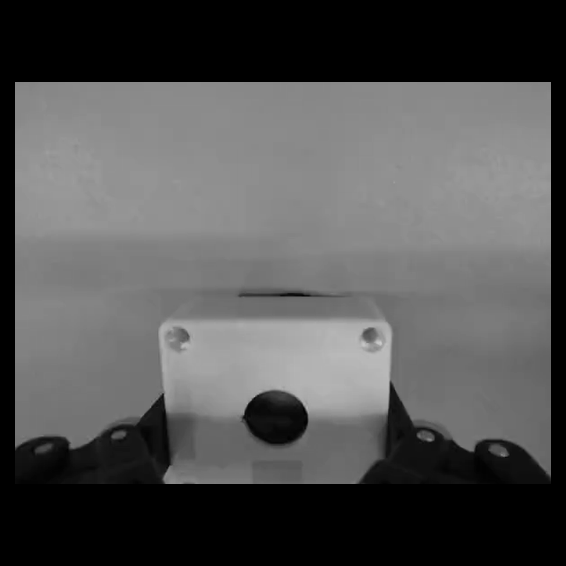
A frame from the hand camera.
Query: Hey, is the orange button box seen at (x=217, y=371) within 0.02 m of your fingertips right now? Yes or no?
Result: no
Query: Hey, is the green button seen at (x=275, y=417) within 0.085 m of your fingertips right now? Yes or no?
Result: yes
